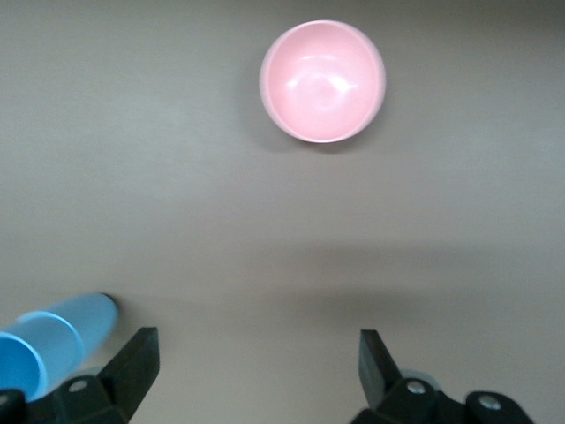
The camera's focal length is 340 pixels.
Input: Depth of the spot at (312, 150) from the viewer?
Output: 44.6 cm
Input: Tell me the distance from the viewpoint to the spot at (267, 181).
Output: 44.9 cm
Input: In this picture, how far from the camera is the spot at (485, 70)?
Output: 43.9 cm
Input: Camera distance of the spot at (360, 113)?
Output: 40.3 cm
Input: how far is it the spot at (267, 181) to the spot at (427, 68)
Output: 25.3 cm
